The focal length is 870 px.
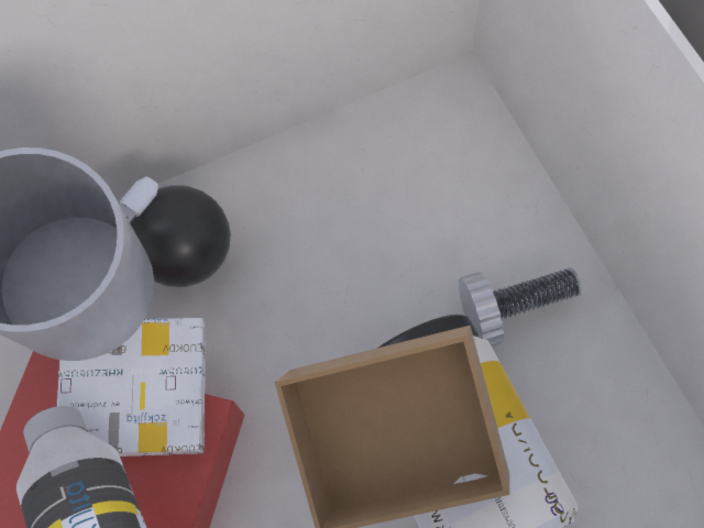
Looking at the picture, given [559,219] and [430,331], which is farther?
[559,219]

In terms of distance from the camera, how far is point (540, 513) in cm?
45.0

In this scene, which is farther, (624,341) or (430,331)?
(624,341)

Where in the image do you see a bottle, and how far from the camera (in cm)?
[73, 476], 42.2 cm

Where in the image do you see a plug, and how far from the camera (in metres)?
(139,198), 0.544 metres

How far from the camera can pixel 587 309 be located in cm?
57.6

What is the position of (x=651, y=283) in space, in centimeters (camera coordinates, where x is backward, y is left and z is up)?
(-52.7, -18.4, -1.2)

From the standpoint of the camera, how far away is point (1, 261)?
490 mm

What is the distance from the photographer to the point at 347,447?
1.537 feet

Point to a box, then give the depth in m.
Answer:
(144,389), 0.493 m

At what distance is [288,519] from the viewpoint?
0.536 meters

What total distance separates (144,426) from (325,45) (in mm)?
265

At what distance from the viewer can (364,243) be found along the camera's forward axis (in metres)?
0.602

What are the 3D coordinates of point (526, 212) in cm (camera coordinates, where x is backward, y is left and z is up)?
(-60.4, -12.2, 3.6)

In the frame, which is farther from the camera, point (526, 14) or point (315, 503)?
point (526, 14)

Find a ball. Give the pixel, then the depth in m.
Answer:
(183, 235), 0.542 m

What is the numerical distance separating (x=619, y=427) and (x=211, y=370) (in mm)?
266

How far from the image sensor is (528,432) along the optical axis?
0.478m

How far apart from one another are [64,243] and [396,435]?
0.218 meters

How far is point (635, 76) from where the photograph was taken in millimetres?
442
